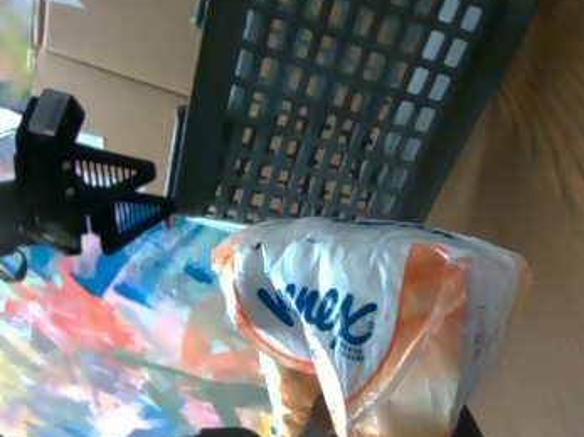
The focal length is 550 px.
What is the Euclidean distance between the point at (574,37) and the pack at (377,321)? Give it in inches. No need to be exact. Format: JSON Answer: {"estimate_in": 15}
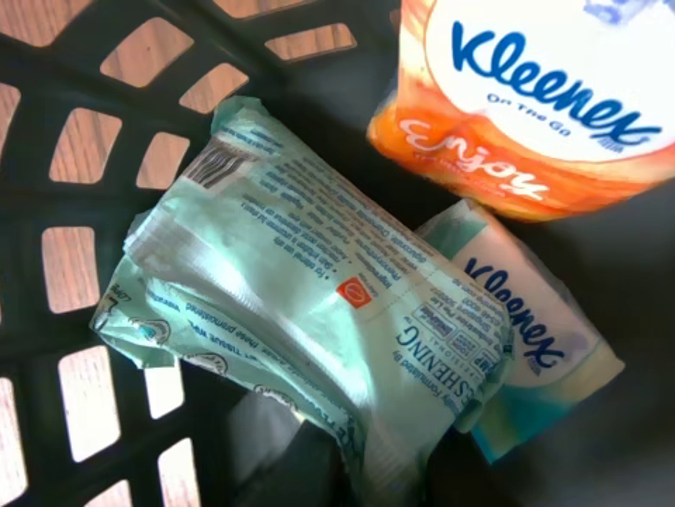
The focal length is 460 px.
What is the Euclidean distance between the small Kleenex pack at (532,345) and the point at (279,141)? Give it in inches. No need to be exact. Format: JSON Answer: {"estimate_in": 3}
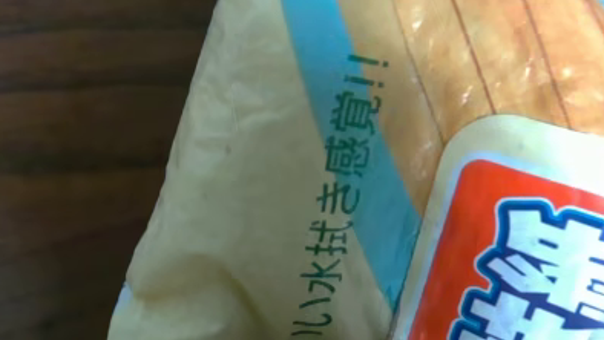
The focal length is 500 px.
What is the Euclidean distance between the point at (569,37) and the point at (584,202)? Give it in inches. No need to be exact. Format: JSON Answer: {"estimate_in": 1}
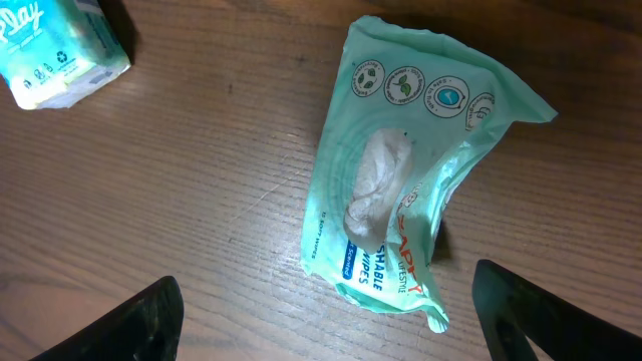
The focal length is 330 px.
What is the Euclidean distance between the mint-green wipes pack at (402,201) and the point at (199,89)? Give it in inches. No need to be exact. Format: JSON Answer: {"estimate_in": 5}
